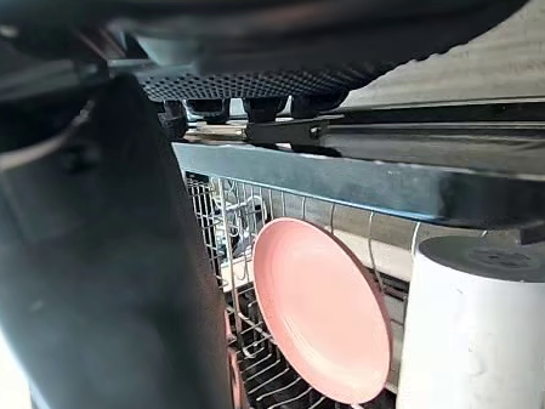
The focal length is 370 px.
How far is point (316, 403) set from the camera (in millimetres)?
453

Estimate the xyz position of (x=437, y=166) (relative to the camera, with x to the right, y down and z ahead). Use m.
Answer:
(0.038, -0.009, 0.089)

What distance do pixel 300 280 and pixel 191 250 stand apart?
1.212ft

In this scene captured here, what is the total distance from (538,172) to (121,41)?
83mm

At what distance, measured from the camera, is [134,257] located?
0.182 feet

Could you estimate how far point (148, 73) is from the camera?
59 millimetres

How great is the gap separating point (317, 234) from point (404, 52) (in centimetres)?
32.2

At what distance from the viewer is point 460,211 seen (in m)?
0.09

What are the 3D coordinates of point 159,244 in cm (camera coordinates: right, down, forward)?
(-1.8, 0.6, 5.8)

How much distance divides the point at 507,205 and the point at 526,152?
0.02 m

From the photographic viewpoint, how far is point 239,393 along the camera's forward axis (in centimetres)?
8.5

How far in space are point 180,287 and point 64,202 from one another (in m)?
0.02

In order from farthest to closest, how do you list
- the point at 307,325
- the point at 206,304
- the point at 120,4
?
the point at 307,325 → the point at 206,304 → the point at 120,4

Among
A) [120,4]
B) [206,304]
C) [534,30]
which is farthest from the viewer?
[534,30]

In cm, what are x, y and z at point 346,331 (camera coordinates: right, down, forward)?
(7.6, 13.3, 39.2)

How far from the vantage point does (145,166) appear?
0.06 metres

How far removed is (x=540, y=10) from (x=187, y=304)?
2.325 feet

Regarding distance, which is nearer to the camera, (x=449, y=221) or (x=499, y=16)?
(x=499, y=16)

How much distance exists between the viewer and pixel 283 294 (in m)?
0.44

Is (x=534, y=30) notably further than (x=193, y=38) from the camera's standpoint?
Yes

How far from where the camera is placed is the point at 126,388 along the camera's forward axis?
5.9cm

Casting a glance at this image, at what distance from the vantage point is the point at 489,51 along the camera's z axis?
24.66 inches

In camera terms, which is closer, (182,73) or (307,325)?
(182,73)
